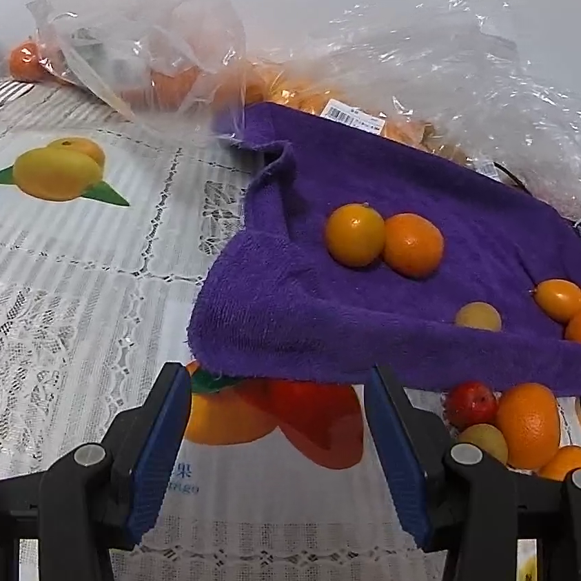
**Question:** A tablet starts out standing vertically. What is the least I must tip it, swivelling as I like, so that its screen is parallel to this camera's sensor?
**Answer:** 41°

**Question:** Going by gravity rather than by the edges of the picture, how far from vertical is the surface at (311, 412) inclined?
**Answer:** 89°

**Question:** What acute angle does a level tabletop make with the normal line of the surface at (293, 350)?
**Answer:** 11°

